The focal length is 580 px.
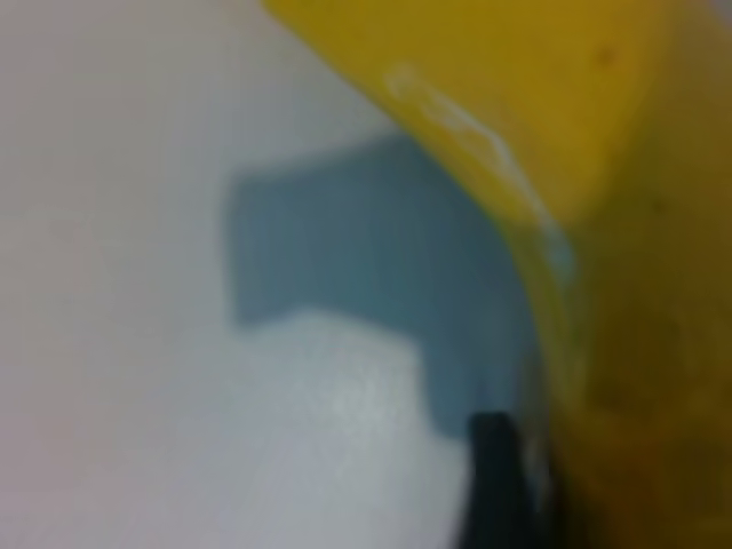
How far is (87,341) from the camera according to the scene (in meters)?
0.168

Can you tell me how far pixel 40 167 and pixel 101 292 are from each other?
37 mm

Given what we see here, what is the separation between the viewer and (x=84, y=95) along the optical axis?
0.157 meters

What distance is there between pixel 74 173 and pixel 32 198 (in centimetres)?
1.4

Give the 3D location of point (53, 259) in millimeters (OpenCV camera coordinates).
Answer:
(-88, -1, 164)

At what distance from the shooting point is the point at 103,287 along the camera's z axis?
16.5 cm

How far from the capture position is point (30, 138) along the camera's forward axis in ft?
0.520

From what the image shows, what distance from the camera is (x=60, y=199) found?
0.161 m

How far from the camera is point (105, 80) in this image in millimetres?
157

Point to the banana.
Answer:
(596, 148)

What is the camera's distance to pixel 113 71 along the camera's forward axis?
0.156m

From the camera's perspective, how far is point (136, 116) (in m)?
0.158

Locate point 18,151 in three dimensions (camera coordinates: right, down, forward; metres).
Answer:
(-0.094, -0.030, 0.159)
